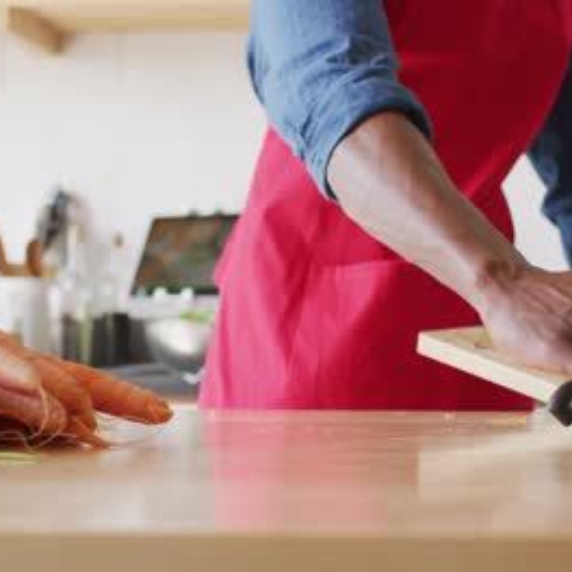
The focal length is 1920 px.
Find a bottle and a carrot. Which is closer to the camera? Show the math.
Bottle: pixel (74, 300), depth ≈ 335.7 cm
Carrot: pixel (120, 395), depth ≈ 143.9 cm
Compare the depths: 143.9 < 335.7
Answer: carrot
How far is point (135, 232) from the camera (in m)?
3.46
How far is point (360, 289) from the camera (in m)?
1.78
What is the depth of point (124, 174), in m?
3.46
